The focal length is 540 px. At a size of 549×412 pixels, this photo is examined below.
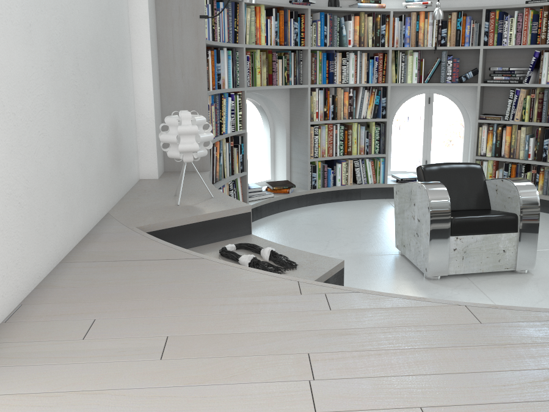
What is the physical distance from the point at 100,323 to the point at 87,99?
52.2 inches

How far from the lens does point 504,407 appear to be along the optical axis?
1.25 m

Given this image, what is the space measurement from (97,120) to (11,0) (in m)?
1.02

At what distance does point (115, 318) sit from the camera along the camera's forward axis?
1731mm

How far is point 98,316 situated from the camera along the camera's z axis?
68.9 inches

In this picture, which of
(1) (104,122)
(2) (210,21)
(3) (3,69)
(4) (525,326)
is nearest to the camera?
(4) (525,326)

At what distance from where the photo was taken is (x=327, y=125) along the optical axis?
576 cm

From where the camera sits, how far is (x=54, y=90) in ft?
7.19

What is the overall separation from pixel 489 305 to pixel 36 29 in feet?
6.18

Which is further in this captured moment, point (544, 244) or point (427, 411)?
point (544, 244)

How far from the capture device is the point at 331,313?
5.70 ft

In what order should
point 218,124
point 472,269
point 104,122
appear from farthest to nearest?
point 218,124 → point 472,269 → point 104,122

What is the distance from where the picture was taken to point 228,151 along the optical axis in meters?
4.79

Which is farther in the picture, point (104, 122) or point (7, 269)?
point (104, 122)

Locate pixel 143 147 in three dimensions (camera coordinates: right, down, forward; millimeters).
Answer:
(-916, -412, 3791)

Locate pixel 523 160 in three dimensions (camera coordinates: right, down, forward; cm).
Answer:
(256, -47, 549)

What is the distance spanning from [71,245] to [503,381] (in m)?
1.80

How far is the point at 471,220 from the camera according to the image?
3719mm

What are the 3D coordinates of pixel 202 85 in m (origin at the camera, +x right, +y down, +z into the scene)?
(-0.53, -0.88, 3.96)

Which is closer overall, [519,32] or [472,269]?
[472,269]

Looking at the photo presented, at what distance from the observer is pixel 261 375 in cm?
140

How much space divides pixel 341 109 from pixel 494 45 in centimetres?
169

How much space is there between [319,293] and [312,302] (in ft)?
0.26
